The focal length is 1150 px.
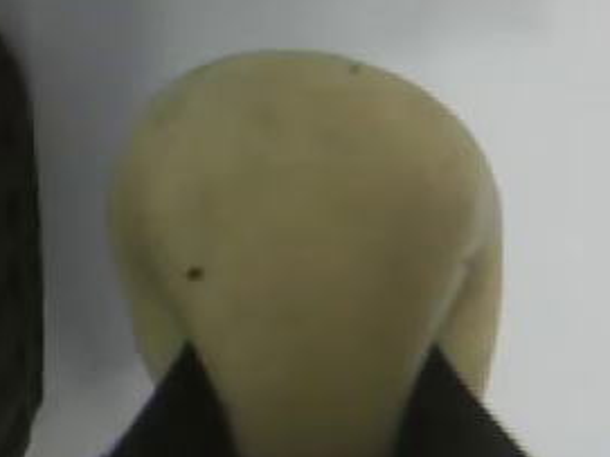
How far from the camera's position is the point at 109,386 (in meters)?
0.309

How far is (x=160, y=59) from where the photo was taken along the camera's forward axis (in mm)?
290

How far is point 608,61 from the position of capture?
0.267 meters

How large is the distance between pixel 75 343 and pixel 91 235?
0.029 m

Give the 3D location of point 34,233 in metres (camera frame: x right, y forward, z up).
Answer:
(-0.070, 0.299, -0.001)

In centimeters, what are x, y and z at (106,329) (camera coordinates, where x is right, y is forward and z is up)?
(-5.2, 30.6, -2.6)

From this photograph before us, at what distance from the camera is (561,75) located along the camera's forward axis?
0.886 feet

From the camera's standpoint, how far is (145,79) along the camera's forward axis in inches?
11.48

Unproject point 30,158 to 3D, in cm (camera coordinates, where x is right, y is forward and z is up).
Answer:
(-7.1, 29.7, 1.8)

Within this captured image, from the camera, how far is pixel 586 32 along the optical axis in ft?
0.876

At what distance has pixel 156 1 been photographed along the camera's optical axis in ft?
0.942

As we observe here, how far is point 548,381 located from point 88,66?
13.8 centimetres

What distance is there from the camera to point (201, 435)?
3.75 inches

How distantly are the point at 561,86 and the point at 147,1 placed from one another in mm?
105

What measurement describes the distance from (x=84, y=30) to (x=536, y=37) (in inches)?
4.48

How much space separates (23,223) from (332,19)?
3.66 inches

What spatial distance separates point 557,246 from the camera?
0.278 metres
